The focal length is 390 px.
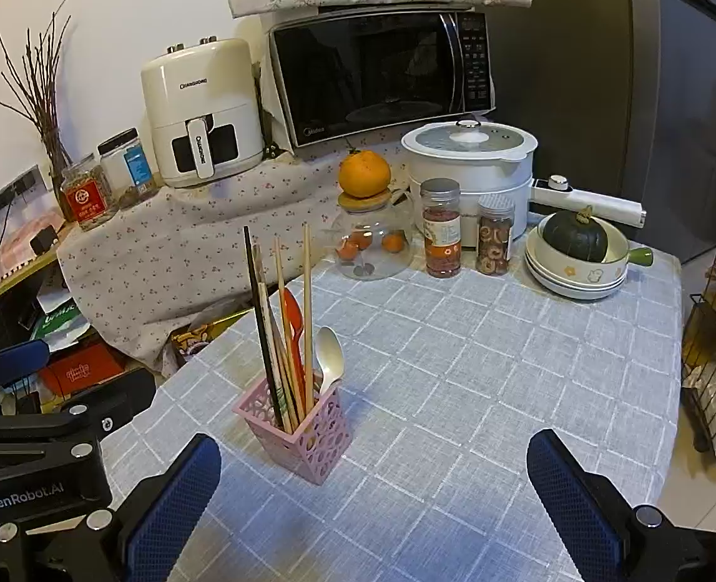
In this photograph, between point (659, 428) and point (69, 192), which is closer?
point (659, 428)

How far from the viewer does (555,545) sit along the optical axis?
25.8 cm

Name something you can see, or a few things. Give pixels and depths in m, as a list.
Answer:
- white spoon [330,355]: 0.335 m
- red plastic utensil [291,308]: 0.351 m
- pink perforated holder [305,431]: 0.307 m

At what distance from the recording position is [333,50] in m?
0.61

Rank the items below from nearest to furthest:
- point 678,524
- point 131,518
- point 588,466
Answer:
point 131,518 → point 588,466 → point 678,524

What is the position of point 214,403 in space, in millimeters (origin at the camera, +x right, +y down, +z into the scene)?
(-190, 143, 464)

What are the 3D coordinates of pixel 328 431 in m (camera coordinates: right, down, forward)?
(-0.029, 0.132, 0.344)

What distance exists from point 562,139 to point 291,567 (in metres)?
0.99

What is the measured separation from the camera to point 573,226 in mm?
479

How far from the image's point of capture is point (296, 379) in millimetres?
355

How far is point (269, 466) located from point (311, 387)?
0.398ft

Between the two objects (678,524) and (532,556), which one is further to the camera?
(678,524)

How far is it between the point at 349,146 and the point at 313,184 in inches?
4.29

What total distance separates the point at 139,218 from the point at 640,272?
950mm

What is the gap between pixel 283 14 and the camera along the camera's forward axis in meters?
0.54

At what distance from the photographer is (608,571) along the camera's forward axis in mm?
53

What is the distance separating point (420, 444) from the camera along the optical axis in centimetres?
37.8

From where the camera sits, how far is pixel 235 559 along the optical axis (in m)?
0.30
